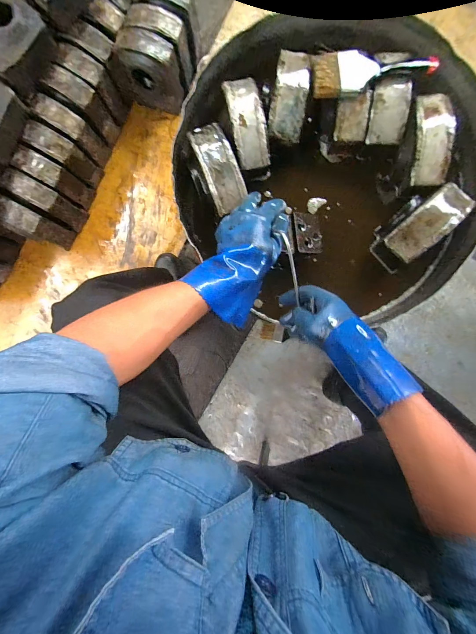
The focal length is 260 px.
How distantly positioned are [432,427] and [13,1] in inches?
48.75

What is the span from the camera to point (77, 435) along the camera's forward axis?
0.726 ft

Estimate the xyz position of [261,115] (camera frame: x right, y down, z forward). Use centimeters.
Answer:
(4.3, -36.0, 45.7)

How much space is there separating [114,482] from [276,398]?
69.0 centimetres

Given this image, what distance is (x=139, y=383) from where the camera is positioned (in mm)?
380

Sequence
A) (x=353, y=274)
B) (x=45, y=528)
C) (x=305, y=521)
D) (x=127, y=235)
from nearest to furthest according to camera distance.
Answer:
(x=45, y=528) < (x=305, y=521) < (x=353, y=274) < (x=127, y=235)

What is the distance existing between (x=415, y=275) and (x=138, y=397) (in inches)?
22.82

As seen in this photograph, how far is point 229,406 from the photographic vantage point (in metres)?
0.86

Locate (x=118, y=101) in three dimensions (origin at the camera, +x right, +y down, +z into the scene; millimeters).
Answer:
(-388, -698, 825)

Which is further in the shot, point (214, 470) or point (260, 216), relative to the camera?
point (260, 216)

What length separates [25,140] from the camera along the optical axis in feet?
2.33

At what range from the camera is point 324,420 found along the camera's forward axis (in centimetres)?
85.5

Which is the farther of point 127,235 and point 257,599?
point 127,235

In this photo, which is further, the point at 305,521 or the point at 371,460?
the point at 371,460

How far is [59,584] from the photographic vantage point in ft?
0.48

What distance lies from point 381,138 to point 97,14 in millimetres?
851

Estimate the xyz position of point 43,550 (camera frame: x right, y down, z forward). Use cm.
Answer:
(-11.5, 13.8, 15.1)

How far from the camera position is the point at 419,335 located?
2.852 ft

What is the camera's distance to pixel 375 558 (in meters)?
0.34

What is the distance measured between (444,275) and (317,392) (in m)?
0.50

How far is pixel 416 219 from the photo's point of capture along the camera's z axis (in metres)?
0.45

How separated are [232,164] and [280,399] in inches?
27.59

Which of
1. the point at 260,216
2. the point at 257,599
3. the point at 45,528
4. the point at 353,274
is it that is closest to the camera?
the point at 45,528
